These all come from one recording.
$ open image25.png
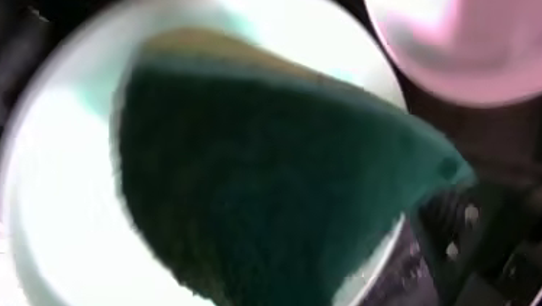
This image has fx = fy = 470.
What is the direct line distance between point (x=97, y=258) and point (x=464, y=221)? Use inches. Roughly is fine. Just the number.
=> 6
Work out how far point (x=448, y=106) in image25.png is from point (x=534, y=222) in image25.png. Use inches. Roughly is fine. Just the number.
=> 5
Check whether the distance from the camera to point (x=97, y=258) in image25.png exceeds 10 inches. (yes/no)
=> no
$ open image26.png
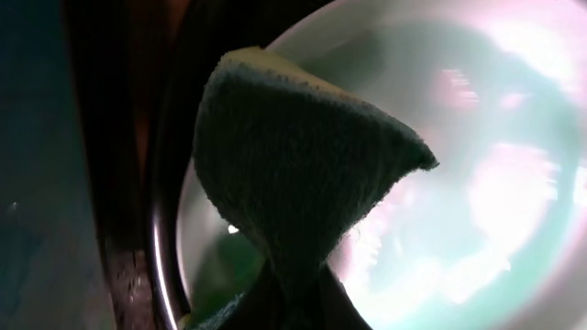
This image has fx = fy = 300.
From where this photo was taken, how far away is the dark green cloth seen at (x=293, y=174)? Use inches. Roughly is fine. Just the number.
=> 3
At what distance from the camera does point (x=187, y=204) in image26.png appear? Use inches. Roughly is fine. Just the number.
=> 5
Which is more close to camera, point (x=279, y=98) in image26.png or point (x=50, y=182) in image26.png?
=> point (x=279, y=98) in image26.png
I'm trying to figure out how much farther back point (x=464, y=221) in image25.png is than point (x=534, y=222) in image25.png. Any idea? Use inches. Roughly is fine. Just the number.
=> 1
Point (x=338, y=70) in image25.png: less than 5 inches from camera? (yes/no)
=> no
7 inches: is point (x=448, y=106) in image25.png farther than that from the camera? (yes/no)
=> yes
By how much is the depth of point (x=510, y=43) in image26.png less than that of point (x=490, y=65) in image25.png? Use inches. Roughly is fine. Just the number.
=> 6
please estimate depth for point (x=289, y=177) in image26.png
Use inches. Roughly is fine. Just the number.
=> 3
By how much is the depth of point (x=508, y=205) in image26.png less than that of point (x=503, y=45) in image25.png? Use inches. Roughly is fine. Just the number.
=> 5
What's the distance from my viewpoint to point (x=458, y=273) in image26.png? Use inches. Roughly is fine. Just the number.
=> 6
